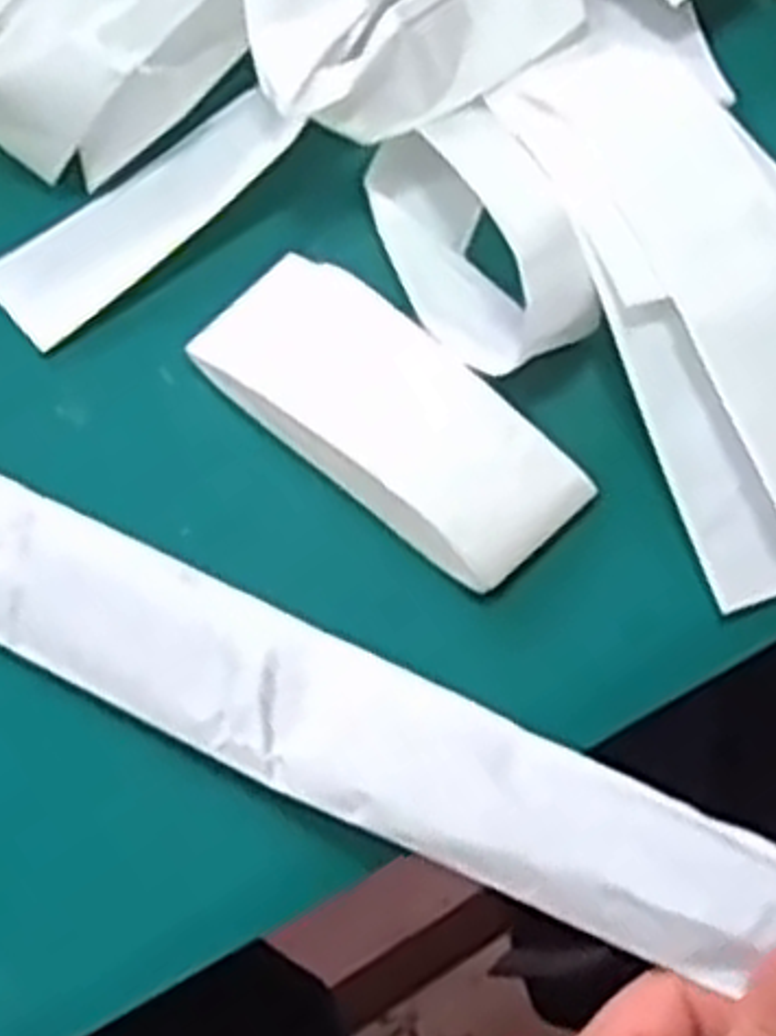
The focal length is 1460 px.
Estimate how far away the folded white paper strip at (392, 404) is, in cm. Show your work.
Opposite edges: (242, 293), (547, 543)
Actual size ≈ 11.8 cm
Size in the image = √((547 - 242)² + (543 - 293)²) = 394 px
Distance from the camera = focal length × actual size / size in the image = 1460 × 11.8 / 394 = 43.7 cm
